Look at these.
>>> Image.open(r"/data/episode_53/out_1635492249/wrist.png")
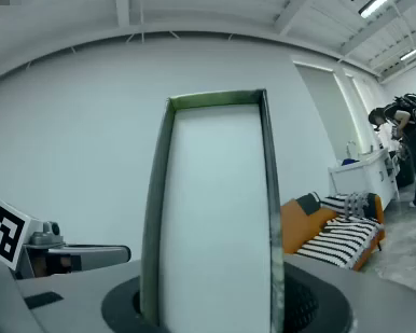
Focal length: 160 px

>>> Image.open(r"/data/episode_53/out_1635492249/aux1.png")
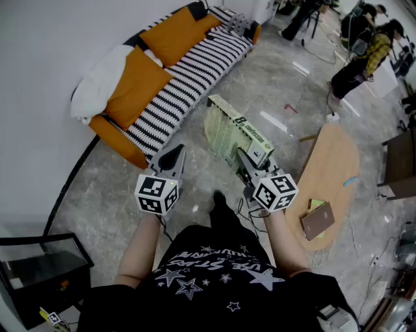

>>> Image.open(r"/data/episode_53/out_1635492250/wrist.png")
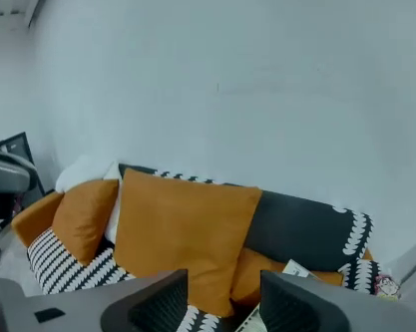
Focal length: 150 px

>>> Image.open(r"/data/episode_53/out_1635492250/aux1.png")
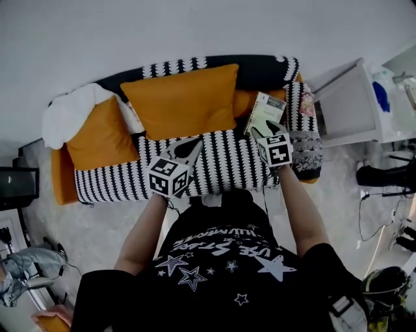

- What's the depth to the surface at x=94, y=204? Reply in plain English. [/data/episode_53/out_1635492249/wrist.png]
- Approximately 1.04 meters.
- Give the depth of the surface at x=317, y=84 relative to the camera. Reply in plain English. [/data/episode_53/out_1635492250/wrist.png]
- It's 0.31 meters away.
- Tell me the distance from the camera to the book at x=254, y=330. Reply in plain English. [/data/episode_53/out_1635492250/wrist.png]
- About 0.21 meters from the camera.
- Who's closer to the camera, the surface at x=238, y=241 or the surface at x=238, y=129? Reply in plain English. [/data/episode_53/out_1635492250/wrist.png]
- The surface at x=238, y=241 is nearer the lens.
